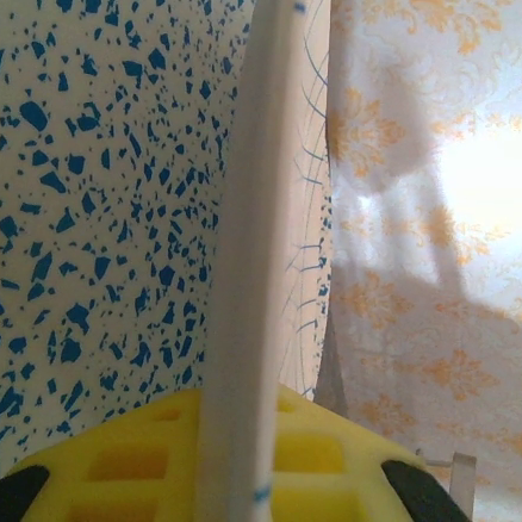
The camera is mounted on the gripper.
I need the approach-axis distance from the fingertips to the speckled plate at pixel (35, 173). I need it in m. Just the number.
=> 0.031
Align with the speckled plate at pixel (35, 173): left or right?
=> left
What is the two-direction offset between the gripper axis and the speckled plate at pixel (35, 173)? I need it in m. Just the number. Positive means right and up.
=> (-0.043, 0.039)
